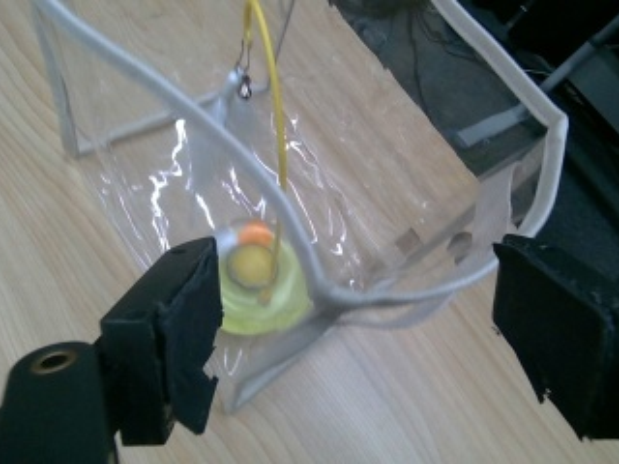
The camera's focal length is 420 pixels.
Point <258, 113> and point <428, 57>: which of them is farther from the lens?
A. point <258, 113>
B. point <428, 57>
=> B
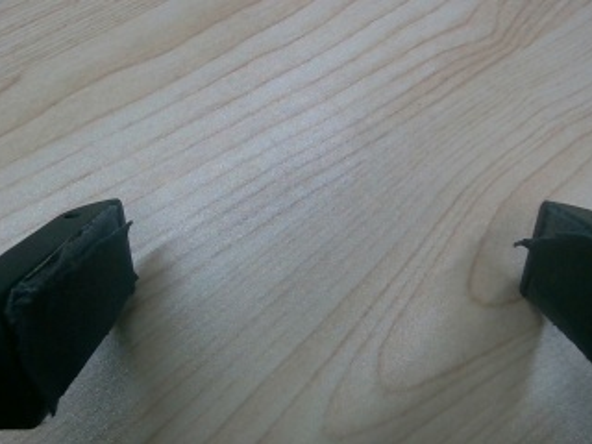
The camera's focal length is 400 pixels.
Point <407, 115> and point <91, 393>: which of them is farther from the lens?
A. point <407, 115>
B. point <91, 393>
=> A
